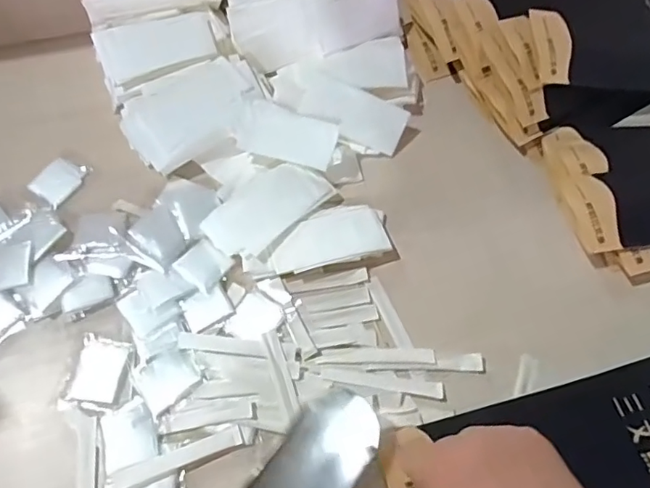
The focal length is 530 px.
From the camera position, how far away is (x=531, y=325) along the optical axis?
1.416 ft

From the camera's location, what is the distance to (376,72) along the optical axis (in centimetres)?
50.6

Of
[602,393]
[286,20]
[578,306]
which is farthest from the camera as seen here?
[286,20]

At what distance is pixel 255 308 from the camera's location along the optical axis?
0.427m

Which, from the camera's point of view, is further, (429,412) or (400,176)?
(400,176)

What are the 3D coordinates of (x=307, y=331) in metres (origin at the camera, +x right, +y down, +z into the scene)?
(-0.014, 0.069, 0.421)

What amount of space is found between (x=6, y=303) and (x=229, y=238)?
7.36 inches

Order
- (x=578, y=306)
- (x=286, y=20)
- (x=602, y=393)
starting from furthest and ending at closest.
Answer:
(x=286, y=20) → (x=578, y=306) → (x=602, y=393)

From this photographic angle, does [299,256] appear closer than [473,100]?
Yes

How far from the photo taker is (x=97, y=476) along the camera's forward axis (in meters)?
0.369

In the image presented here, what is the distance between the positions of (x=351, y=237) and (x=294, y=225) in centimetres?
4.9

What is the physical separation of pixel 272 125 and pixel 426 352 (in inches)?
9.19

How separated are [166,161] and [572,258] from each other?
0.355 metres

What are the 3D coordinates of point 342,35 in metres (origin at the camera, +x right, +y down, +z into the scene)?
(0.017, -0.205, 0.518)

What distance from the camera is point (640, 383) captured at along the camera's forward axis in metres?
0.395

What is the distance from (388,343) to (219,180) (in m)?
0.207

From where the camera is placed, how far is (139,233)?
0.443 m

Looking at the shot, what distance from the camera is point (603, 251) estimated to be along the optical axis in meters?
0.449

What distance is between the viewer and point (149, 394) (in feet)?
1.286

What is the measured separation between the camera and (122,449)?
0.375 m

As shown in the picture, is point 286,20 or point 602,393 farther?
point 286,20

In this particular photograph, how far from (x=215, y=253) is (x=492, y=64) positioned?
310 mm

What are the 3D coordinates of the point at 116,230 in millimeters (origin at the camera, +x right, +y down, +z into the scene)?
(-179, -12, 445)
